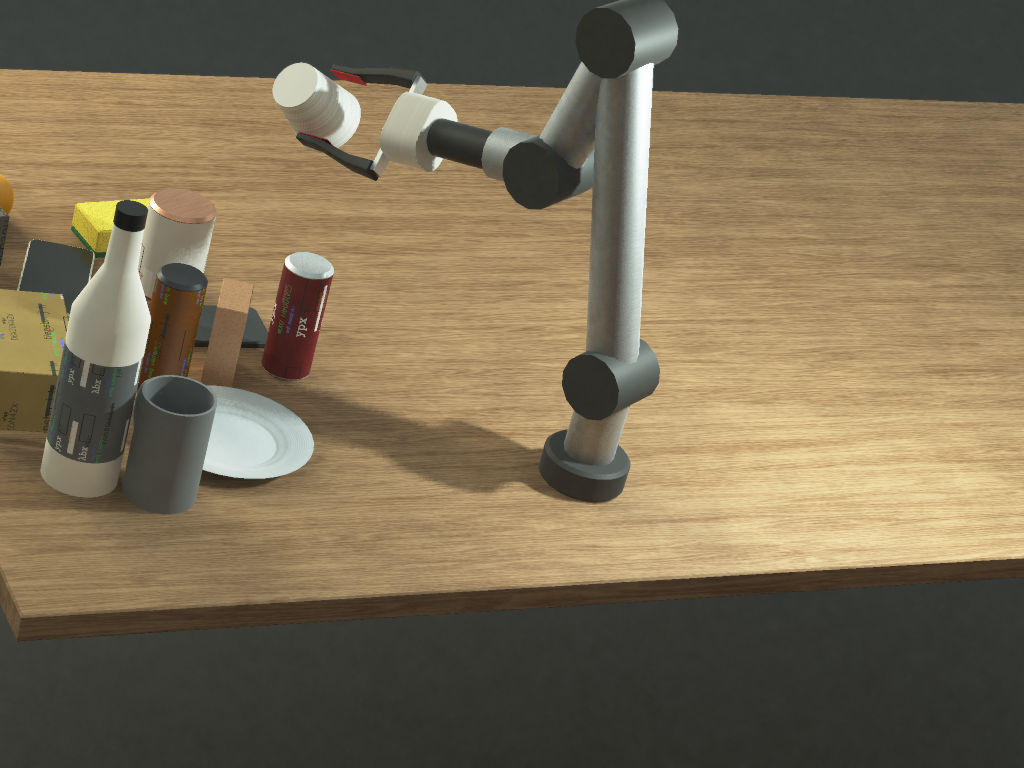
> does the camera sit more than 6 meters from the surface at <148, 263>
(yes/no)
No
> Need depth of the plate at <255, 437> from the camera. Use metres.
2.90 meters, roughly.
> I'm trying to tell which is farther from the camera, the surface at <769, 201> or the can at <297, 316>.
I'd go with the surface at <769, 201>.
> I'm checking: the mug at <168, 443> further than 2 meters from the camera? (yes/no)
Yes
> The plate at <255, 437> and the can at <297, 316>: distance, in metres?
About 0.15 meters.
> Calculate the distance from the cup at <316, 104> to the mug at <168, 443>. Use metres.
Straight line: 0.50 meters.
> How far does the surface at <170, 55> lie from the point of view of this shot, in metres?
I'd say 5.55 meters.
